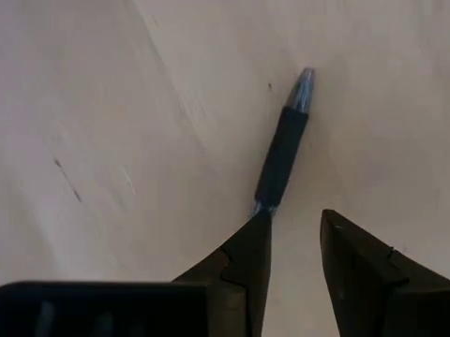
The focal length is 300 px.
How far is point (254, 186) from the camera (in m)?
0.133
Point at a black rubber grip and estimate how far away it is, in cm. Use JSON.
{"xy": [278, 164], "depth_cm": 12.4}
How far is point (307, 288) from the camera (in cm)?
14.1
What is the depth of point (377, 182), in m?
0.127
